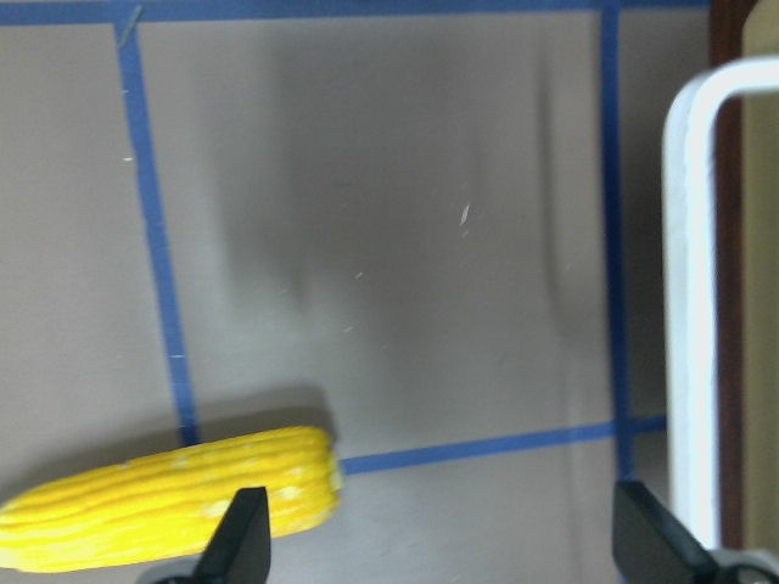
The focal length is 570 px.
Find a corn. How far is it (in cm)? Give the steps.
Location: (160, 512)
Endpoints: (157, 454), (177, 556)
Apparent size = √((177 − 157)² + (556 − 454)²) = 104 px
Physical size ≈ 4.7 cm
Depth = focal length × physical size ÷ apparent size = 570 × 4.7 ÷ 104 = 25.8 cm
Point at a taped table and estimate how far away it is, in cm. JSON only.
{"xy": [426, 243], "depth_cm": 30.4}
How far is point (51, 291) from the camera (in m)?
0.272
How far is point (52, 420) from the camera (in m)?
0.288
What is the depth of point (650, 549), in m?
0.120
